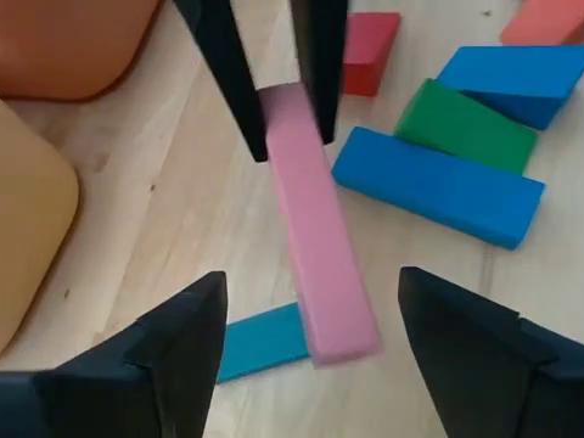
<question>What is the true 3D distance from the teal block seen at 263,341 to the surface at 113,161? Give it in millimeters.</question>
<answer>The estimated distance from the surface at 113,161 to the teal block seen at 263,341 is 165 mm.</answer>
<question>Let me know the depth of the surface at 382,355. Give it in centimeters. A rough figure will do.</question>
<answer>The estimated depth of the surface at 382,355 from the camera is 18 cm.</answer>
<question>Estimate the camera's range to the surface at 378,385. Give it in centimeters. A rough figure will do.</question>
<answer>The depth of the surface at 378,385 is 17 cm.</answer>
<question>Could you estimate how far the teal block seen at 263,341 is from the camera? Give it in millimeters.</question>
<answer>The estimated depth of the teal block seen at 263,341 from the camera is 180 mm.</answer>
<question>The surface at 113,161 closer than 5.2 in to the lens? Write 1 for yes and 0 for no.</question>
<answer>0</answer>
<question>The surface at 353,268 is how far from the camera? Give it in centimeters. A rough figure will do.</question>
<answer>The surface at 353,268 is at a depth of 9 cm.</answer>
